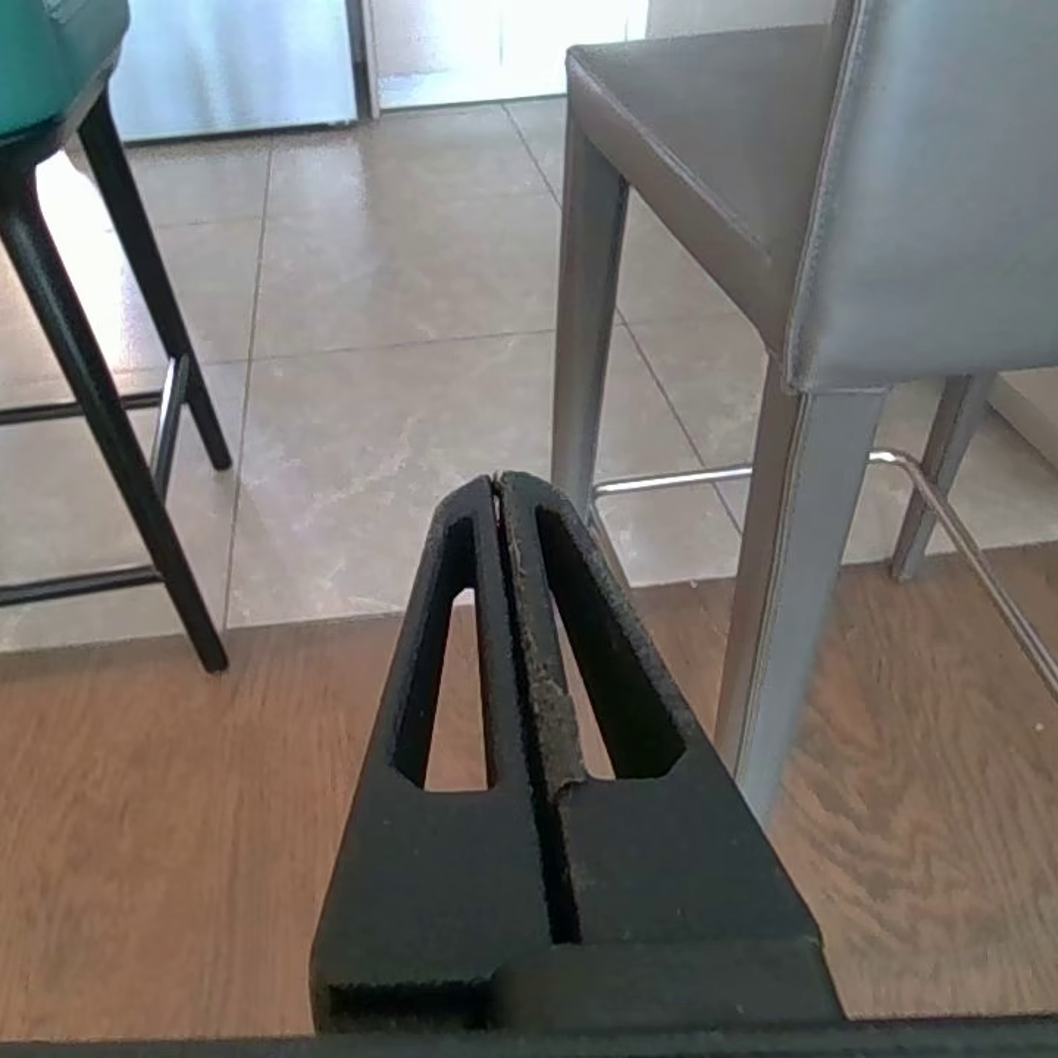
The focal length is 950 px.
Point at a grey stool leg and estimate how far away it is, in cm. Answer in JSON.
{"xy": [813, 423], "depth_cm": 41.0}
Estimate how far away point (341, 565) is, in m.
1.130
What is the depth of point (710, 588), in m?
1.066
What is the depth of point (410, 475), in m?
1.258
